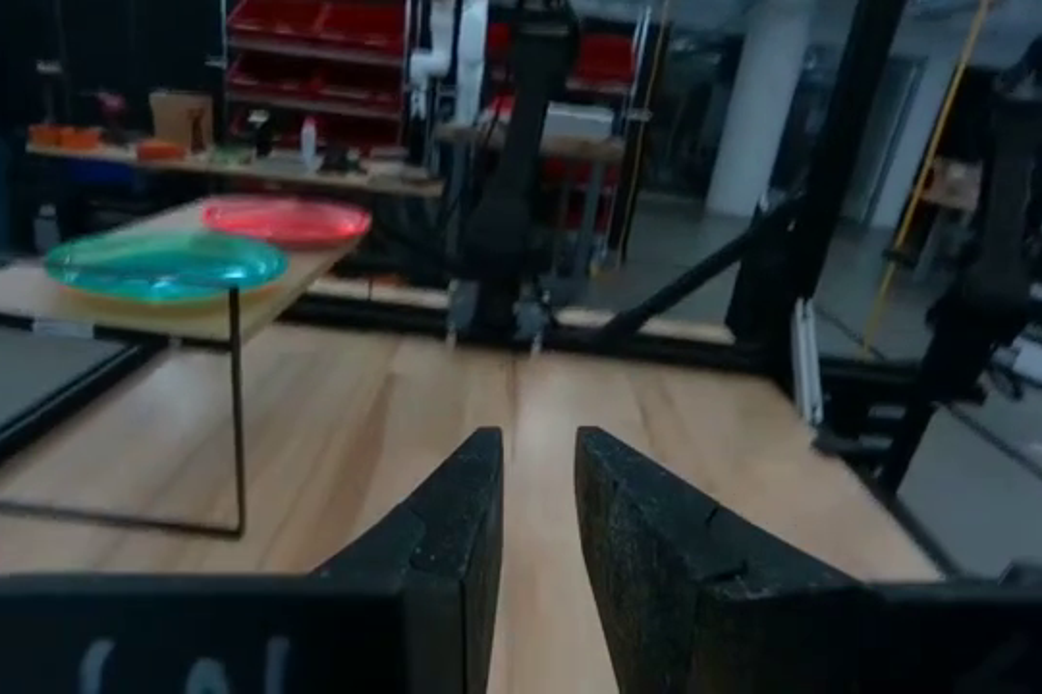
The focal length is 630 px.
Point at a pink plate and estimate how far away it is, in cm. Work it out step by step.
Pixel: (292, 222)
Opposite edges: (203, 221), (369, 221)
Apparent size = 369 - 203 = 166 px
True size ≈ 15.6 cm
Distance from the camera = focal length × true size / apparent size = 630 × 15.6 / 166 = 59.2 cm
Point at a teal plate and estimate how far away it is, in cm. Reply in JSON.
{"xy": [122, 276], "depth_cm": 39.1}
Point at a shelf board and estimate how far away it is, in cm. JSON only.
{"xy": [246, 45], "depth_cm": 343.2}
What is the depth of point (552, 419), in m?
0.641
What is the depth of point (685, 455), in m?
0.606
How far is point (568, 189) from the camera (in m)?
3.301
